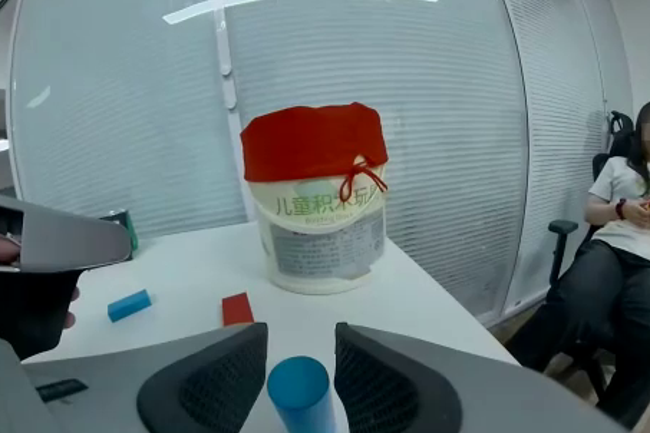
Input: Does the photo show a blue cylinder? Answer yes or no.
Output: yes
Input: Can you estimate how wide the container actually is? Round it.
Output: about 14cm
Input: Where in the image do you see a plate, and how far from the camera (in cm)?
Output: There isn't a plate in this view.
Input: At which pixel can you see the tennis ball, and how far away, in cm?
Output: I can't tell, because I don't see any tennis ball.
